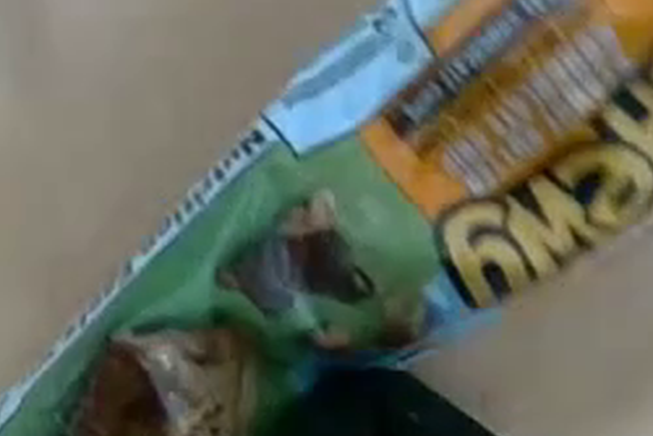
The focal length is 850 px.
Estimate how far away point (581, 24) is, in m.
0.082
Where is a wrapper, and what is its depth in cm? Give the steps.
Pixel: (570, 77)
Opposite edges: (301, 70), (477, 319)
Span in the image = √((477 − 301)² + (319 − 70)²) = 305 px
Physical span ≈ 3.2 cm
Distance from the camera = focal length × physical span / span in the image = 850 × 3.2 / 305 = 8.9 cm
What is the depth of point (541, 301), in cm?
10.5
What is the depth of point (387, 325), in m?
0.091
